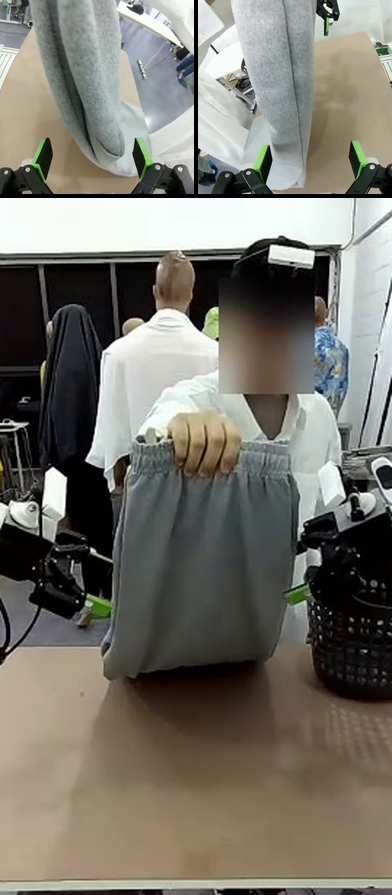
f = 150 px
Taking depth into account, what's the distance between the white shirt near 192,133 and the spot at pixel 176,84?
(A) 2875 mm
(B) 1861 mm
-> (A) 2875 mm
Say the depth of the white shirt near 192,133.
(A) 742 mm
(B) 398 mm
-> (B) 398 mm
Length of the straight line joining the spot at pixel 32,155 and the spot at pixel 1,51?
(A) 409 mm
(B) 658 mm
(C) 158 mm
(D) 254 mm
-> (B) 658 mm
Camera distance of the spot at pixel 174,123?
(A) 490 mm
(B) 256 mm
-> (A) 490 mm
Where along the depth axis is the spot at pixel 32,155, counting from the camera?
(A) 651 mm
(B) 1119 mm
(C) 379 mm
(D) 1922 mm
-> (C) 379 mm
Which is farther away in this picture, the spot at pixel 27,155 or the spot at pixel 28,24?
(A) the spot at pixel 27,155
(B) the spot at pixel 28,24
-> (B) the spot at pixel 28,24
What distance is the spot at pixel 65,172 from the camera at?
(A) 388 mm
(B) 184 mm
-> (A) 388 mm
